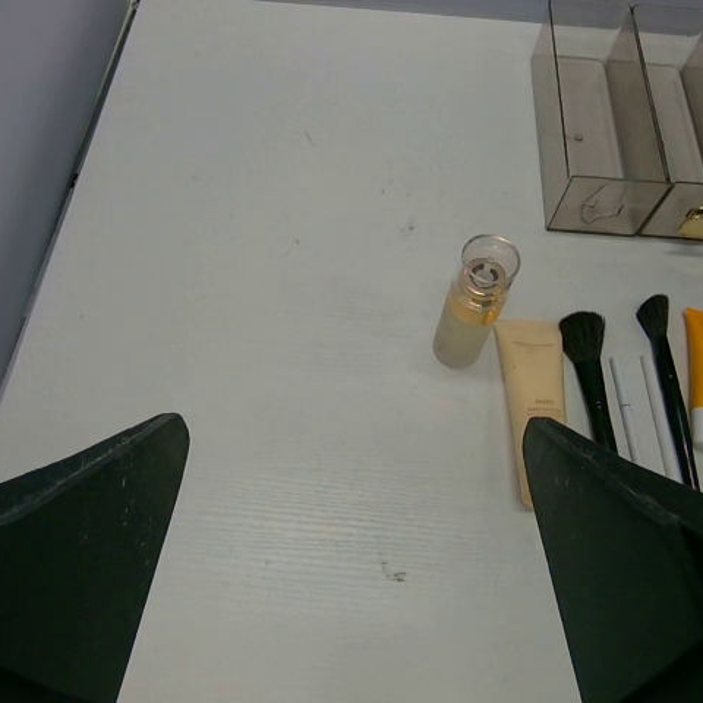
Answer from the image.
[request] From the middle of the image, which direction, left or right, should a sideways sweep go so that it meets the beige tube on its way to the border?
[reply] right
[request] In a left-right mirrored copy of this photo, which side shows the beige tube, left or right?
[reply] left
